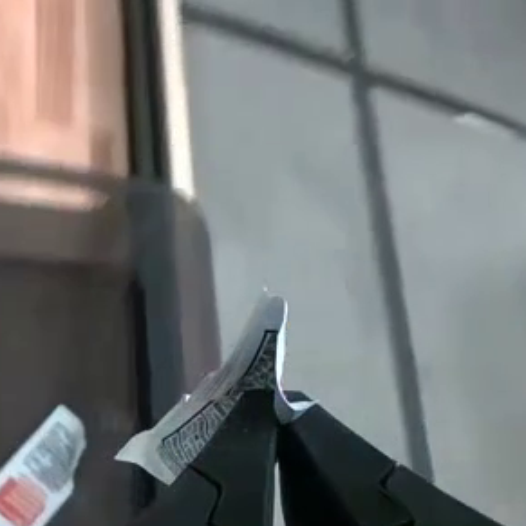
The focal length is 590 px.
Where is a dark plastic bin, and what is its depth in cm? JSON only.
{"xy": [38, 304], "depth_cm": 30.0}
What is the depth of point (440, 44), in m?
2.212
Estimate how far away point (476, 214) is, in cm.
206.8
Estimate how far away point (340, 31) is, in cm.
193.3
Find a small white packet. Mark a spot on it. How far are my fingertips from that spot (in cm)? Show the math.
Where the fingertips would meet: at (288, 423), depth ≈ 10.9 cm
Small white packet: at (26, 490), depth ≈ 27.5 cm
Ahead = object depth - fingertip depth = 27.5 - 10.9 = 16.6 cm
Right of the fingertips ≈ -10.6 cm
Down from the fingertips ≈ 6.0 cm
Distance = √(ahead² + right² + down²) = √(16.6² + (-10.6)² + 6.0²) = 20.6 cm
